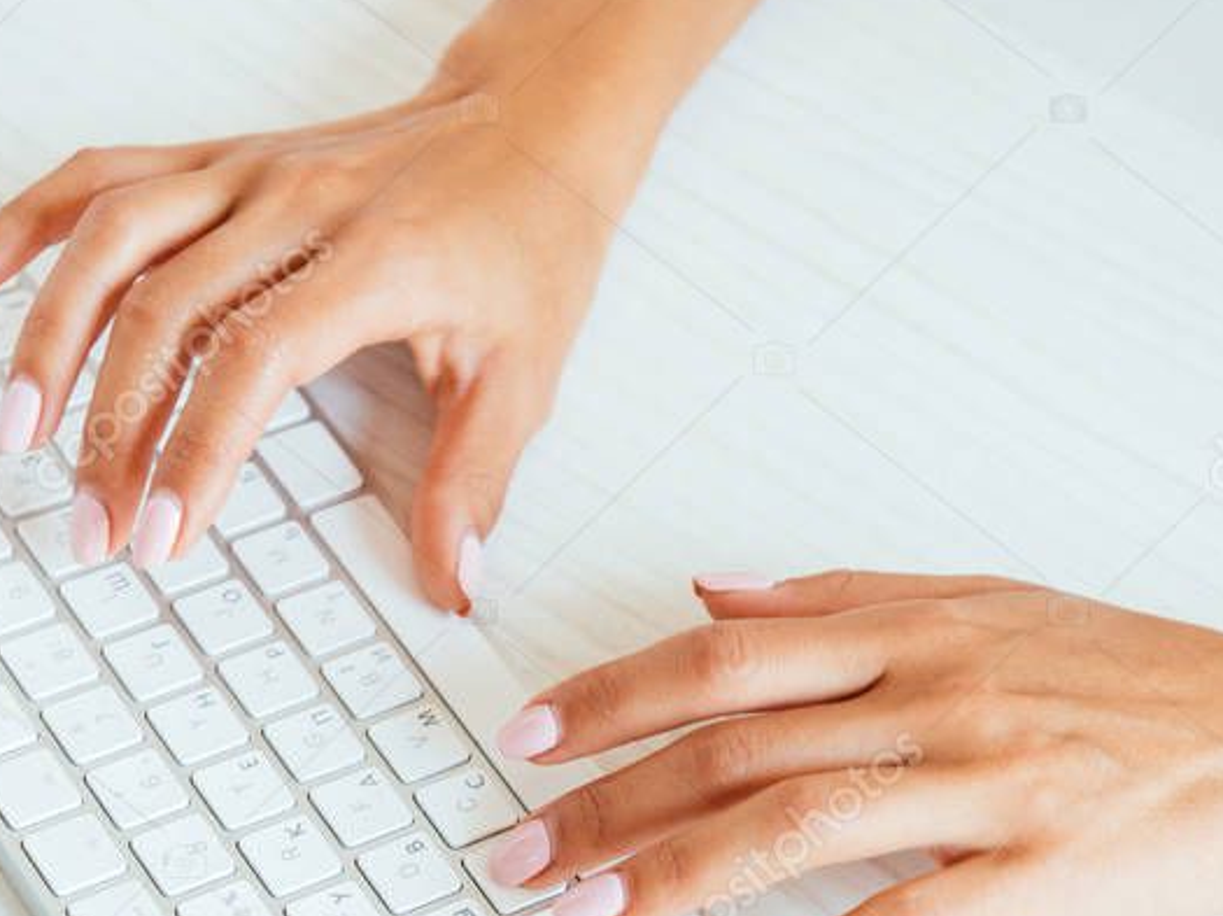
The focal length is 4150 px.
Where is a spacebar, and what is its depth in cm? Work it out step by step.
Position in the image: (439, 639)
Edges: (336, 504), (557, 795)
Span in pixels = √((557 - 336)² + (795 - 504)²) = 365 px
Physical span ≈ 7.8 cm
Depth = focal length · physical span / span in pixels = 4150 · 7.8 / 365 = 88.7 cm
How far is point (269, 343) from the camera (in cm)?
90.3
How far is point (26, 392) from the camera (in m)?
0.896
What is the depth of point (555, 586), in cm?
90.9
